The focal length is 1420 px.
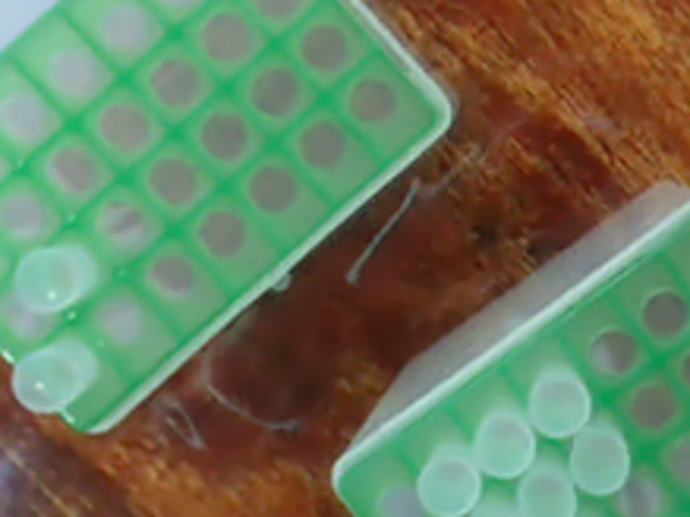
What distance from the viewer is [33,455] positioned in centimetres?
53.2

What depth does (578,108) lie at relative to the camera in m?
0.486

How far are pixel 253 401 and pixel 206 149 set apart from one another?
6.26 inches

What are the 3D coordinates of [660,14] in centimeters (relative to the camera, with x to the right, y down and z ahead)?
(10.7, -8.4, 47.8)

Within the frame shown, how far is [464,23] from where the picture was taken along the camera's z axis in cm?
49.0

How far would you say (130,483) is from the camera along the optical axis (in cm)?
52.8

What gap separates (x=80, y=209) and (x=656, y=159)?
0.658 feet

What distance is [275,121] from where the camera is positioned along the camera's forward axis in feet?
1.230

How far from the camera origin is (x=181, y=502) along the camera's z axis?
0.525 meters

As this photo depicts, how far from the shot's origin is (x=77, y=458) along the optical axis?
0.530m

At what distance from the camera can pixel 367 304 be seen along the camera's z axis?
0.507 m

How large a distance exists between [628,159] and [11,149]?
0.676 ft

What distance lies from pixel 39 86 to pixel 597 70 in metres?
0.191

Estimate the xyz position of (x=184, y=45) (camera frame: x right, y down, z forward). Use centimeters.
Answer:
(-4.1, -5.5, 37.8)

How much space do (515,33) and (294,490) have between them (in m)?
0.179

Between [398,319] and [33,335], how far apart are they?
0.152 metres

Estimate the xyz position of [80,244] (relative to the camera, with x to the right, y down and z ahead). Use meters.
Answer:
(-0.067, -0.004, 0.386)

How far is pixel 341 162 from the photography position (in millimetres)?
372
